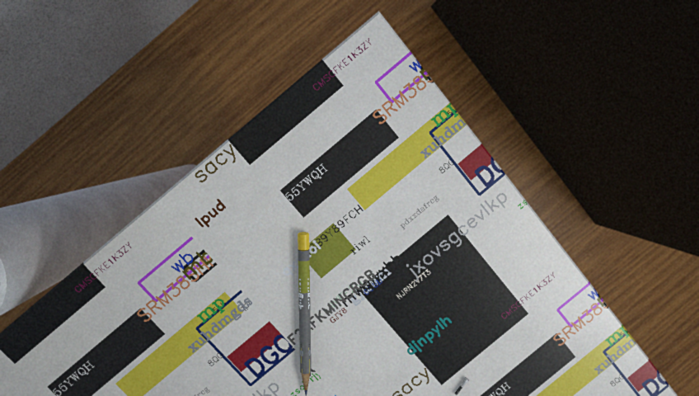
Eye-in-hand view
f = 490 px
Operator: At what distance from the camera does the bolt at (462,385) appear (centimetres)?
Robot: 44
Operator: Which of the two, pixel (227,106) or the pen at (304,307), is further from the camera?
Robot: pixel (227,106)
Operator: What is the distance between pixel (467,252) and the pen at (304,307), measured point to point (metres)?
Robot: 0.15
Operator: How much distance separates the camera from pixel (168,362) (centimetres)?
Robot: 42
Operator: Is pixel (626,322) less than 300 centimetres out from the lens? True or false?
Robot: True
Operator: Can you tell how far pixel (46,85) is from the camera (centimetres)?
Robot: 94
